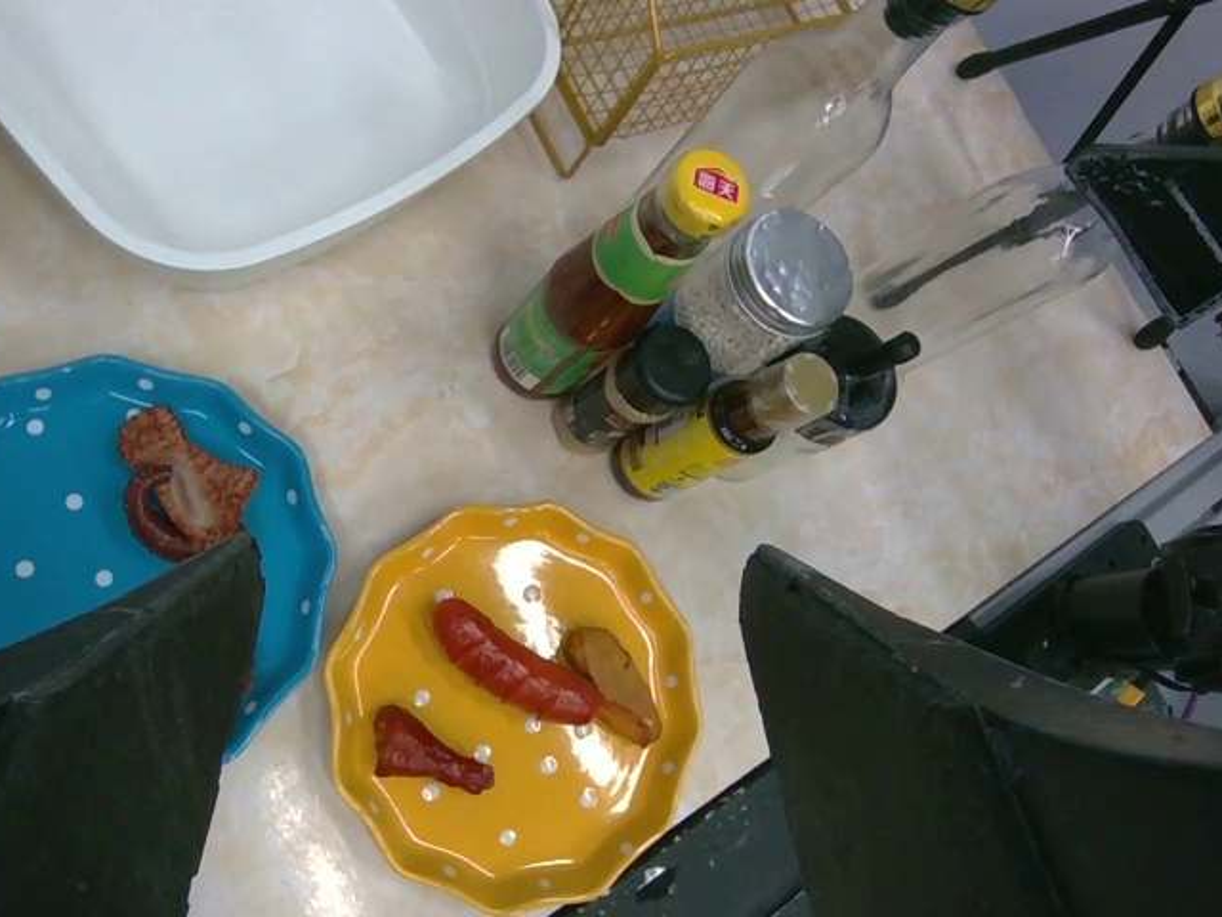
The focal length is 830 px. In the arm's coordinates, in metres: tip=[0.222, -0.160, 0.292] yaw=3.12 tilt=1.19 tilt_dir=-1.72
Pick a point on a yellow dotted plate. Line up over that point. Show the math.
Yellow dotted plate: at (527, 845)
Where the gripper would land: (332, 655)
Error right in the image ≈ 0.102 m
Error up in the image ≈ -0.088 m
Image right, in the arm's axes = (cos(yaw), sin(yaw)) = (cos(3.12), sin(3.12)) = (-1.000, 0.022)
Image up, in the arm's axes = (-sin(yaw), cos(yaw)) = (-0.022, -1.000)
Move = error right × image right + error up × image up = 0.102 × (-1.000, 0.022) + (-0.088) × (-0.022, -1.000) = (-0.100, 0.090) m
New position = tip + move = (0.222, -0.160) + (-0.100, 0.090) = (0.122, -0.070) m
Length of the move = √((-0.100)² + 0.090²) = 0.135 m
Lined up before moving (within 0.02 m)? 0.135 ≥ 0.02, so no
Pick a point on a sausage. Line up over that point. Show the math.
Sausage: at (527, 679)
Where the gripper would land: (332, 655)
Error right in the image ≈ 0.091 m
Error up in the image ≈ -0.010 m
Image right, in the arm's axes = (cos(yaw), sin(yaw)) = (cos(3.12), sin(3.12)) = (-1.000, 0.022)
Image up, in the arm's axes = (-sin(yaw), cos(yaw)) = (-0.022, -1.000)
Move = error right × image right + error up × image up = 0.091 × (-1.000, 0.022) + (-0.010) × (-0.022, -1.000) = (-0.091, 0.012) m
New position = tip + move = (0.222, -0.160) + (-0.091, 0.012) = (0.131, -0.148) m
Length of the move = √((-0.091)² + 0.012²) = 0.092 m
Lined up before moving (within 0.02 m)? 0.092 ≥ 0.02, so no
